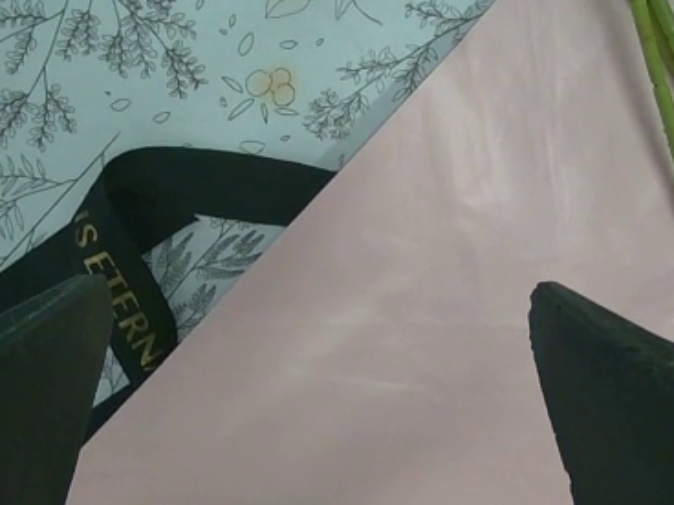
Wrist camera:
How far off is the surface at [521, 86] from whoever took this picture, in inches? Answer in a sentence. From the lens, the surface at [521, 86] is about 9.8 in away.
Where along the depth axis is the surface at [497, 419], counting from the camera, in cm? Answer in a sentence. The surface at [497, 419] appears at a camera distance of 28.1 cm.
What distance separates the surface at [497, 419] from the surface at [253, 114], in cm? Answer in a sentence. The actual distance between the surface at [497, 419] and the surface at [253, 114] is close to 14.8 cm.
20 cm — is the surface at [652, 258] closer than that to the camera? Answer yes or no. No
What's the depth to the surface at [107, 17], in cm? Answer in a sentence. The surface at [107, 17] has a depth from the camera of 24.5 cm.
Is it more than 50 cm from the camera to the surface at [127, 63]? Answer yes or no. No
